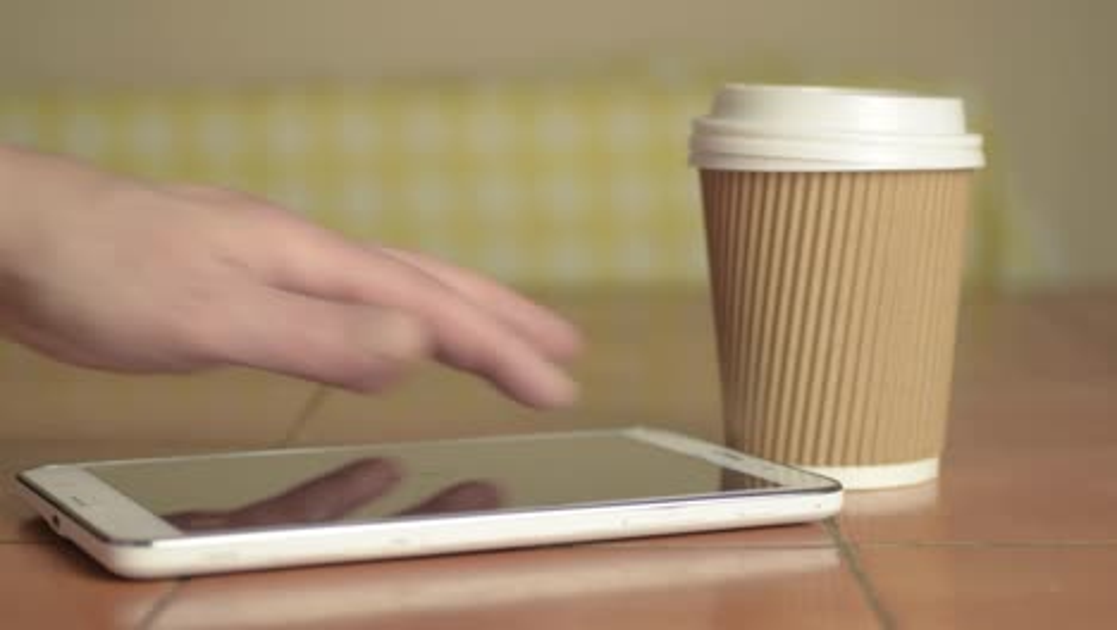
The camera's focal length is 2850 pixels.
(1) How far does the camera sit from the corrugated paper cup at x=838, y=273?
Options: 87 cm | 60 cm
Solution: 87 cm
(2) depth from camera for the white plastic lid
Options: 179 cm | 375 cm | 786 cm | 85 cm
Solution: 85 cm
(3) distance from camera to pixel x=877, y=230?
Options: 48 cm | 87 cm
Solution: 87 cm
(4) Checking: how far is the white plastic lid at x=831, y=132 from the corrugated paper cup at x=838, y=273?
Options: 34 cm | 18 cm | 9 cm | 5 cm
Solution: 5 cm
(5) Relative to the camera, is pixel x=929, y=285 farther off than pixel x=91, y=184?
Options: No | Yes
Solution: Yes
(6) In this picture, how far from the camera is pixel x=363, y=273?
Options: 78 cm | 52 cm
Solution: 78 cm
(7) What is the Euclidean distance between pixel x=91, y=184 and pixel x=929, y=285?
Options: 51 cm | 27 cm
Solution: 27 cm
